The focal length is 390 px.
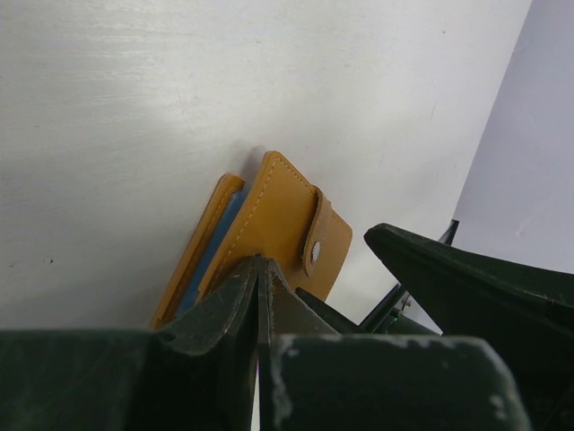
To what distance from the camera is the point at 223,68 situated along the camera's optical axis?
12.1 cm

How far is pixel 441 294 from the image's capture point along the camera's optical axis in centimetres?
16.6

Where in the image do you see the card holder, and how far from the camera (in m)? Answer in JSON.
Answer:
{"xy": [278, 216], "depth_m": 0.152}

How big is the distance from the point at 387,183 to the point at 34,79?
0.254m

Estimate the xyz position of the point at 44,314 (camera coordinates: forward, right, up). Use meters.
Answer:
(0.100, -0.064, -0.026)

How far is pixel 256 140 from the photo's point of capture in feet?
0.485

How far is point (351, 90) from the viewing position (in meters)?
0.196

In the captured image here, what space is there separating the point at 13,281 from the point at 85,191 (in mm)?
27

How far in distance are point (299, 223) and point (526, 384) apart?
10.6 cm

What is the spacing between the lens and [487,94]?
502 mm

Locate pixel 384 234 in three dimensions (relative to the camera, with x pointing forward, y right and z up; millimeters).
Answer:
(176, 43, -9)

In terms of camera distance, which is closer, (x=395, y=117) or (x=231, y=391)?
(x=231, y=391)

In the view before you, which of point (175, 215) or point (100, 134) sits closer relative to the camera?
point (100, 134)

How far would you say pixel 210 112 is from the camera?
123 millimetres

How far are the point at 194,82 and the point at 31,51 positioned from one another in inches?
1.75

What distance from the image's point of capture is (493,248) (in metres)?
0.666

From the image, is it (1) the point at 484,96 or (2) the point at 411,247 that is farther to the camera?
(1) the point at 484,96

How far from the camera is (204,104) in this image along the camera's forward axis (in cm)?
12.0
